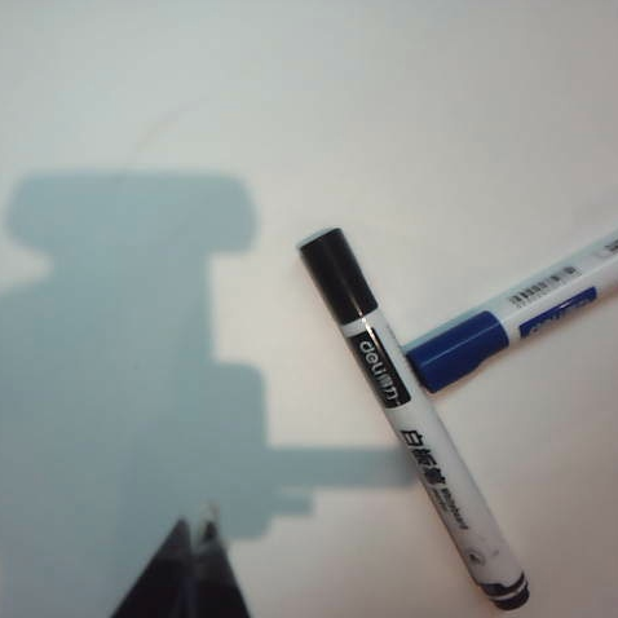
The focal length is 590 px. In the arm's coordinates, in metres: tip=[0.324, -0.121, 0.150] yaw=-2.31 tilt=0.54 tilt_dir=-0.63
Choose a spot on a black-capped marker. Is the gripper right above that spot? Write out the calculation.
Black-capped marker: at (414, 420)
Where the gripper would land: (246, 423)
Offset right in the image ≈ 0.056 m
Offset up in the image ≈ 0.005 m
Image right, in the arm's axes = (cos(yaw), sin(yaw)) = (cos(-2.31), sin(-2.31)) = (-0.674, -0.739)
Image up, in the arm's axes = (-sin(yaw), cos(yaw)) = (0.739, -0.674)
Move = offset right × image right + offset up × image up = 0.056 × (-0.674, -0.739) + 0.005 × (0.739, -0.674) = (-0.034, -0.045) m
Goal = tip + move = (0.324, -0.121) + (-0.034, -0.045) = (0.290, -0.166) m
Length of the move = √((-0.034)² + (-0.045)²) = 0.056 m
Lined up (within 0.02 m)? 0.056 ≥ 0.02, so no
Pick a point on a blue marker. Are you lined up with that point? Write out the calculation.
Blue marker: at (530, 318)
Where the gripper would land: (246, 423)
Offset right in the image ≈ 0.094 m
Offset up in the image ≈ 0.040 m
Image right, in the arm's axes = (cos(yaw), sin(yaw)) = (cos(-2.31), sin(-2.31)) = (-0.674, -0.739)
Image up, in the arm's axes = (-sin(yaw), cos(yaw)) = (0.739, -0.674)
Move = offset right × image right + offset up × image up = 0.094 × (-0.674, -0.739) + 0.040 × (0.739, -0.674) = (-0.034, -0.096) m
Goal = tip + move = (0.324, -0.121) + (-0.034, -0.096) = (0.290, -0.217) m
Length of the move = √((-0.034)² + (-0.096)²) = 0.102 m
Lined up (within 0.02 m)? 0.102 ≥ 0.02, so no
